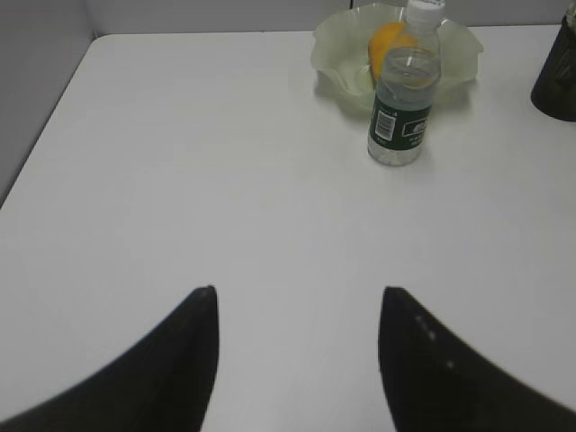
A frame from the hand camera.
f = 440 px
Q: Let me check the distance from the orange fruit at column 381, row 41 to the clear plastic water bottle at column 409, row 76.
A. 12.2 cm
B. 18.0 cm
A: B
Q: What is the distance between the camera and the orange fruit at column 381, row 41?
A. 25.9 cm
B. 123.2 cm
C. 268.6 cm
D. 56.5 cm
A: D
